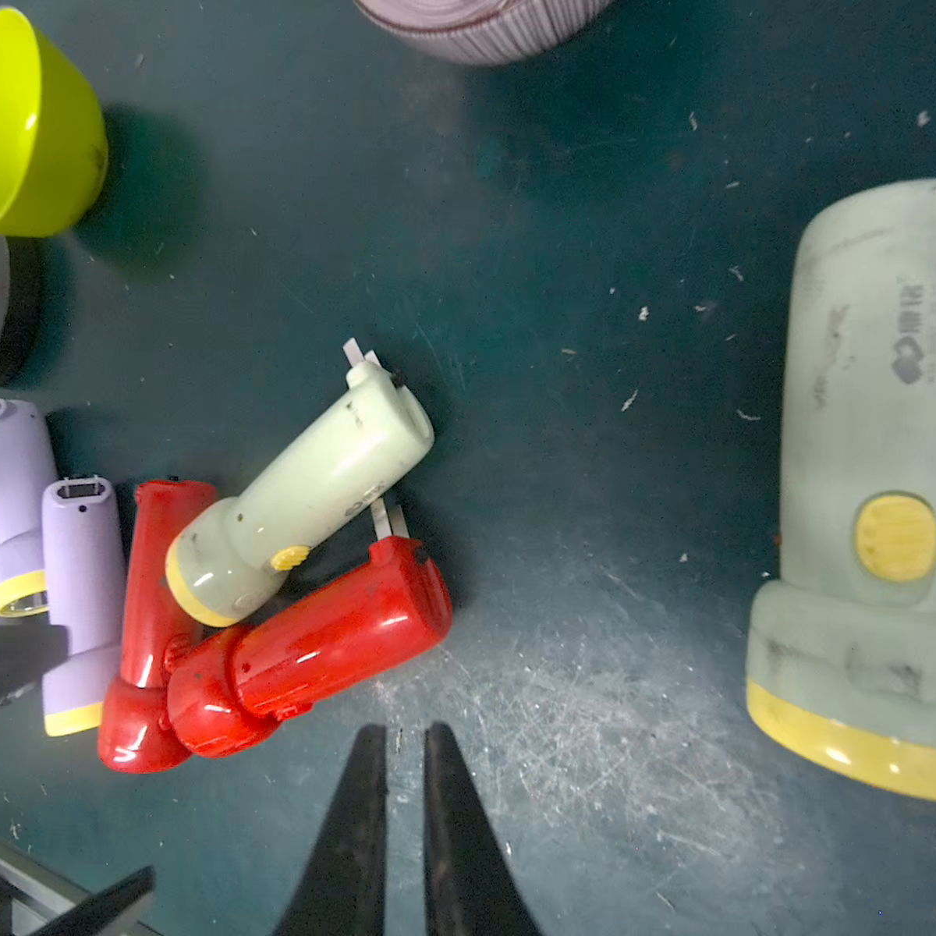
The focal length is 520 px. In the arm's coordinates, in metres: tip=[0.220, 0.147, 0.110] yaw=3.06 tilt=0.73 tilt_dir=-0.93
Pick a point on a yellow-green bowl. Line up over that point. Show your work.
Yellow-green bowl: at (47, 161)
Going straight down, the gripper lands at: (398, 755)
Offset right in the image ≈ -0.252 m
Offset up in the image ≈ 0.208 m
Image right, in the arm's axes = (cos(yaw), sin(yaw)) = (cos(3.06), sin(3.06)) = (-0.997, 0.082)
Image up, in the arm's axes = (-sin(yaw), cos(yaw)) = (-0.082, -0.997)
Move = offset right × image right + offset up × image up = -0.252 × (-0.997, 0.082) + 0.208 × (-0.082, -0.997) = (0.234, -0.228) m
New position = tip + move = (0.220, 0.147) + (0.234, -0.228) = (0.454, -0.081) m
Distance to move = √(0.234² + (-0.228)²) = 0.327 m
Lined up before moving (within 0.02 m)? 0.327 ≥ 0.02, so no
